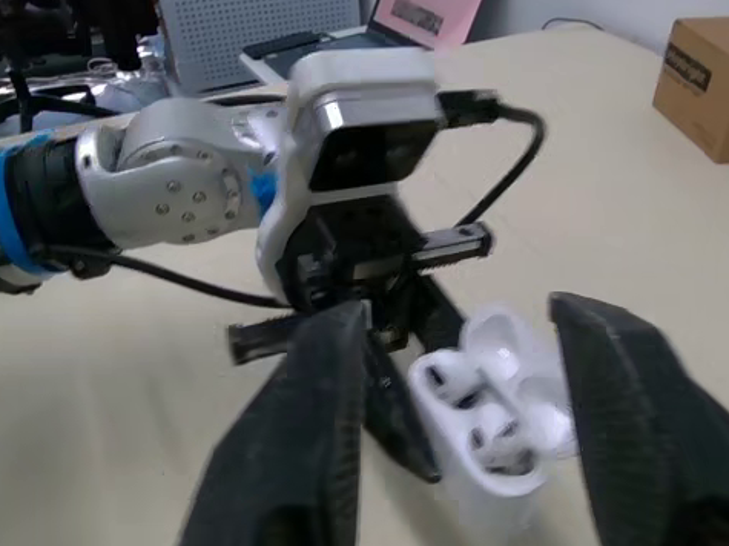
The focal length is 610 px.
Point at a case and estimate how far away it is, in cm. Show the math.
Pixel: (488, 405)
Edges: (465, 323), (534, 505)
Size in pixels = √((534 - 465)² + (505 - 323)²) = 195 px
Real size ≈ 5.6 cm
Depth = focal length · real size / size in pixels = 610 · 5.6 / 195 = 17.5 cm
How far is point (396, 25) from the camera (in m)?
1.250
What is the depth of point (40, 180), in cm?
25.3
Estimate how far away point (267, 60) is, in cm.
108.8
